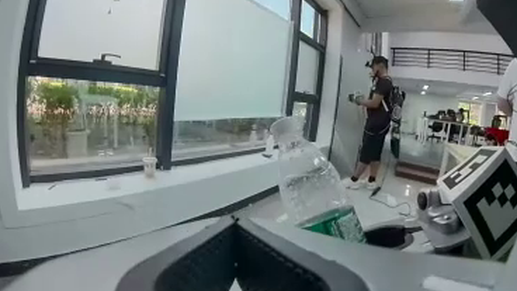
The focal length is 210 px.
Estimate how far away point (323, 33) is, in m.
3.113
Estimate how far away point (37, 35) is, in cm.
87.4
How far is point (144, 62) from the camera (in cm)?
136.2
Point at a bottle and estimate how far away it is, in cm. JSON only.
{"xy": [312, 183], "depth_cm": 18.5}
